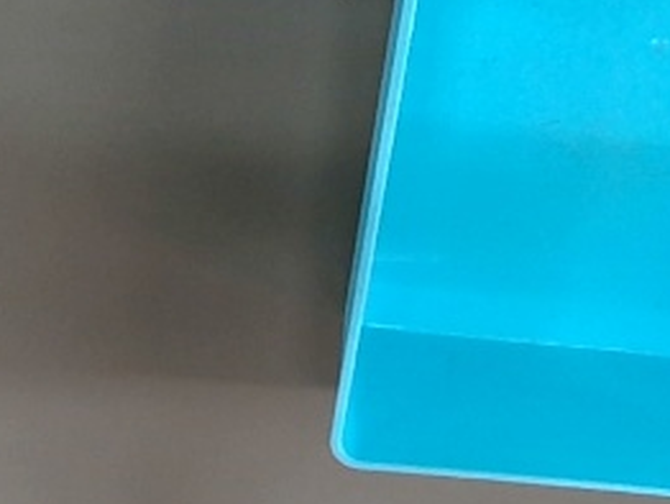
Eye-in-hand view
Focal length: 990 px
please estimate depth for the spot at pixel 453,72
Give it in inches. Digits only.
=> 17.5
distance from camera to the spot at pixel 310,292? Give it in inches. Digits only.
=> 19.4
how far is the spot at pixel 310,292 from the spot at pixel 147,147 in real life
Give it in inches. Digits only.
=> 4.2
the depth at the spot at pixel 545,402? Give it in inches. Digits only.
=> 18.4
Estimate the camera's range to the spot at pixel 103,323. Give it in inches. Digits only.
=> 19.5
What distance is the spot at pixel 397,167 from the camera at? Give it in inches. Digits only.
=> 18.3
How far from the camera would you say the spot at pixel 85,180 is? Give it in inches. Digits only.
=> 18.2
